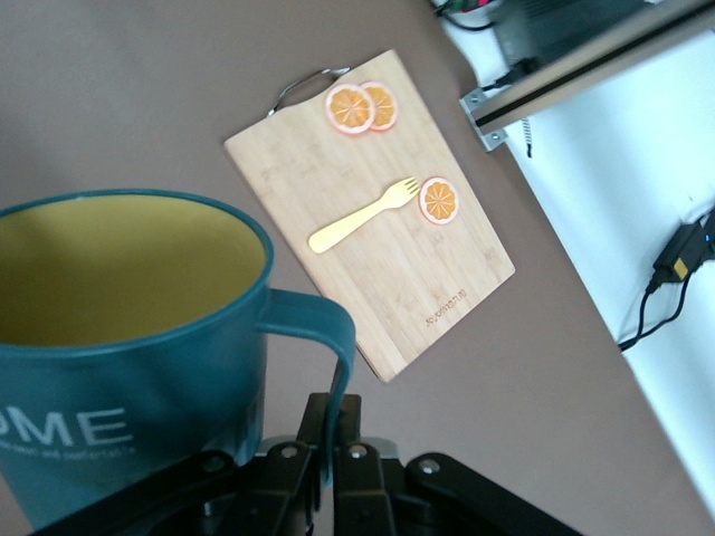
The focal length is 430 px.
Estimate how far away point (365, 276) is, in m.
0.509
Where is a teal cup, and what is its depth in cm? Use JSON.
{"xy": [140, 307], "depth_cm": 15.1}
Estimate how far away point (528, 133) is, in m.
0.627
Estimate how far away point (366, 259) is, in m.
0.510
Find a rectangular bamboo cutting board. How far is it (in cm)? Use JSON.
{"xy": [408, 274], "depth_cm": 52.9}
